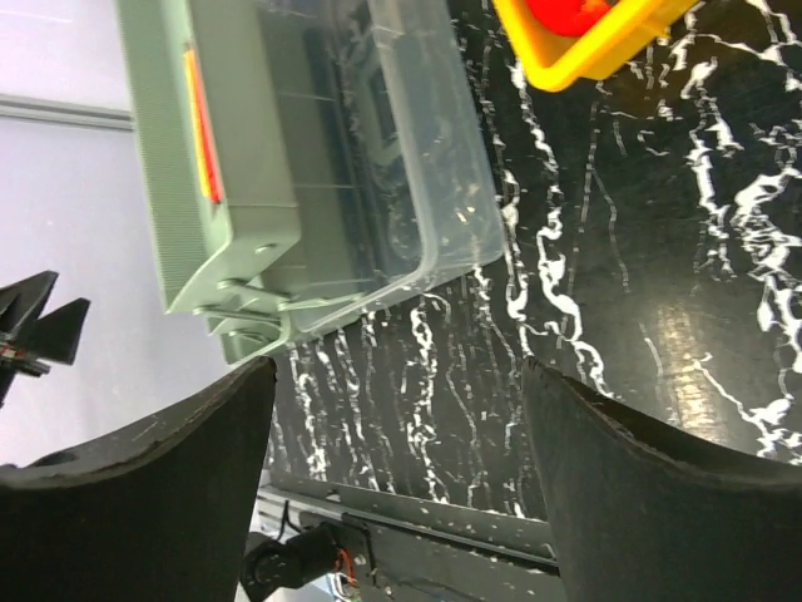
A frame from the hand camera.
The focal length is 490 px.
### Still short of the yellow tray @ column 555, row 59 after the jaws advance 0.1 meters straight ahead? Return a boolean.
true

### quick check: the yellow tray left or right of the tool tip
right

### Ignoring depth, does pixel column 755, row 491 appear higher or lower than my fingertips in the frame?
lower

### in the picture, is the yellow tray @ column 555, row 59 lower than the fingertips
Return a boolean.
false

